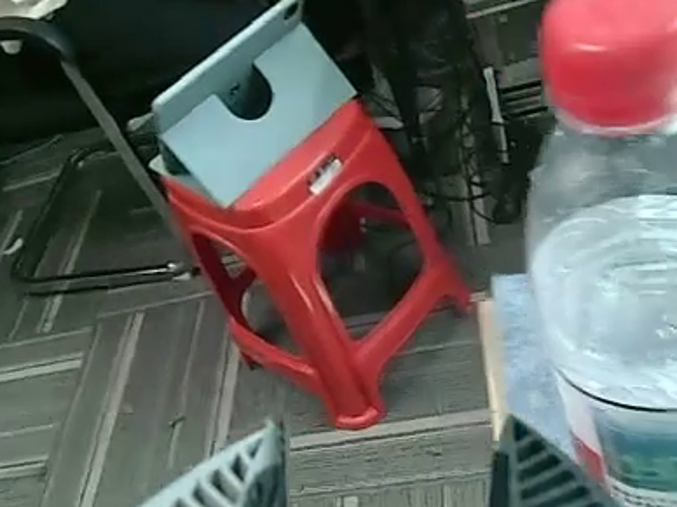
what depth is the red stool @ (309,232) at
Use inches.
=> 43.6 in
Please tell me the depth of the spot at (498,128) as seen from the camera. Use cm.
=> 145.9 cm
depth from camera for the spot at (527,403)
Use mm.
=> 341 mm
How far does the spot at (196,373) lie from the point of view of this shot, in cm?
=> 146.8 cm
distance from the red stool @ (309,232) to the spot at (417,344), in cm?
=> 34.7 cm
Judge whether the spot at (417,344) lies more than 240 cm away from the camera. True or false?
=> false
